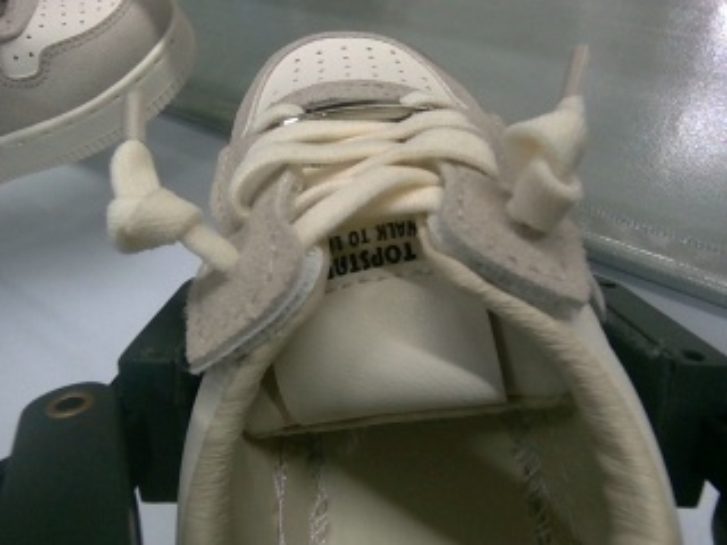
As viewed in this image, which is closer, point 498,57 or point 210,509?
point 210,509

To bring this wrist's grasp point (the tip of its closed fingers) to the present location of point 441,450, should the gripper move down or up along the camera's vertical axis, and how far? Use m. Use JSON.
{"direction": "down", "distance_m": 0.022}

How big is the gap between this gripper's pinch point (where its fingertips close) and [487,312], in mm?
46

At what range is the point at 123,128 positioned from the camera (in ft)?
0.631

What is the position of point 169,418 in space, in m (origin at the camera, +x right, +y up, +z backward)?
(-0.027, -0.021, -0.069)

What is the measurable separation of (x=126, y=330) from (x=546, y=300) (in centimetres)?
19.1

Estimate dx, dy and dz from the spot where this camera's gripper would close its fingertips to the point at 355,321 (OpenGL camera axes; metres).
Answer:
(-0.008, 0.000, 0.045)

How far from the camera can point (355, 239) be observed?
0.227 ft

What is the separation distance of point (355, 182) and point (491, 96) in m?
0.222

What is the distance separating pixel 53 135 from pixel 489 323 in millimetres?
186

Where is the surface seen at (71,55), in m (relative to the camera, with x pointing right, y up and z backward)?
(-0.104, 0.078, -0.173)

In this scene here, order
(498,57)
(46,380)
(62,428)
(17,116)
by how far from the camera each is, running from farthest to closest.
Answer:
(498,57) → (46,380) → (17,116) → (62,428)

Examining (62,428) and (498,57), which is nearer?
(62,428)

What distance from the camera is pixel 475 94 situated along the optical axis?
26.5cm

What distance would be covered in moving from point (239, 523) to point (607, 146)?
0.231m

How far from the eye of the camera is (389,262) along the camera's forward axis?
2.71 inches

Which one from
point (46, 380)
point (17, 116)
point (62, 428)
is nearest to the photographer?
point (62, 428)

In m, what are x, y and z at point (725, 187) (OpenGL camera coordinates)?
(0.153, 0.036, -0.210)

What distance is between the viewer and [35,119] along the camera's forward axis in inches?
6.97

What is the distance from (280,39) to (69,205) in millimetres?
167

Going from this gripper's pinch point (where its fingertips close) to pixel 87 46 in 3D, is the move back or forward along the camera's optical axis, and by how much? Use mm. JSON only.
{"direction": "forward", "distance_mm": 63}

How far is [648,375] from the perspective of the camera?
0.071 meters

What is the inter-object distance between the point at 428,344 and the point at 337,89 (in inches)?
1.79

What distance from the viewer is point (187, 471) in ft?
0.203

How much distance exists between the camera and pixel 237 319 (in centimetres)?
6.2

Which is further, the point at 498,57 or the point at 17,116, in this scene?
the point at 498,57

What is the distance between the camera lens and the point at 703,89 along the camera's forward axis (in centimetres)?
24.5
